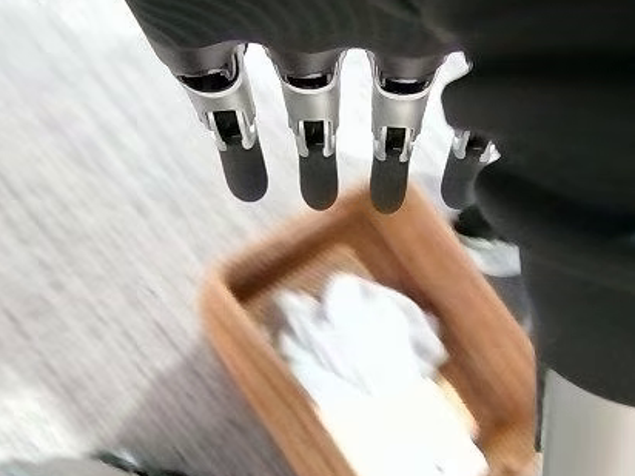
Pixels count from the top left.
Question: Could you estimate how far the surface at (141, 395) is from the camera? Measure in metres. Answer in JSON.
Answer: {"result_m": 0.617}

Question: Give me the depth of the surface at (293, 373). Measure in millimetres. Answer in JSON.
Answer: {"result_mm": 497}

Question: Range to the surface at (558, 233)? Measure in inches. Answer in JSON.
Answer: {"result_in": 2.4}

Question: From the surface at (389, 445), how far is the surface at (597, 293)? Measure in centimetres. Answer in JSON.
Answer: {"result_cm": 48.7}

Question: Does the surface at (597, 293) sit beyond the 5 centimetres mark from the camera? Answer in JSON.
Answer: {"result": true}

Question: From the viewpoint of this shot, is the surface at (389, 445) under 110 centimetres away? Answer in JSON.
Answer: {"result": true}

